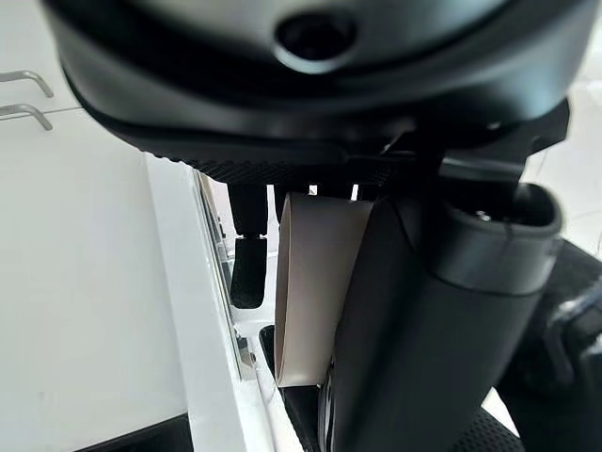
The spot at pixel (x=295, y=261) to the spot at pixel (x=205, y=402), how far?
(a) 5.6 in
(b) 8.7 in
Answer: b
From where this photo was taken, how far away is the spot at pixel (x=388, y=142)?
(a) 2.3 in
(b) 3.9 in
Answer: a
Do you think the spot at pixel (x=260, y=270) or the spot at pixel (x=295, y=261) is closer to the camera?
(a) the spot at pixel (x=260, y=270)
(b) the spot at pixel (x=295, y=261)
Answer: b
Could you work out the distance between the spot at pixel (x=260, y=270) and the spot at pixel (x=165, y=391)?
(a) 8.4 in
(b) 5.3 in
Answer: a
does the camera sit more than 5 in from the spot at pixel (x=578, y=368)
(a) No
(b) Yes
Answer: a
Work out how far the spot at pixel (x=326, y=383) is from the camera's viewpoint.
(a) 3.6 in
(b) 31.7 in
(c) 15.4 in
(d) 7.4 in
Answer: a
